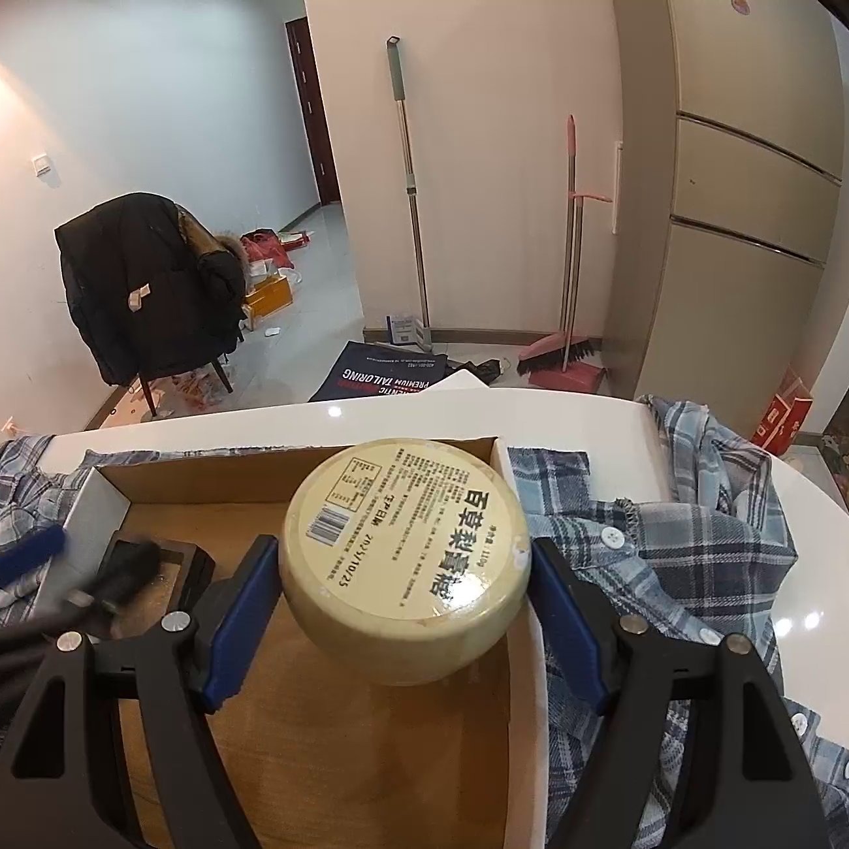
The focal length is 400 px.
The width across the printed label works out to 0.055 meters.
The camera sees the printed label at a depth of 0.097 meters.
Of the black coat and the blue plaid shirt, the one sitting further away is the black coat.
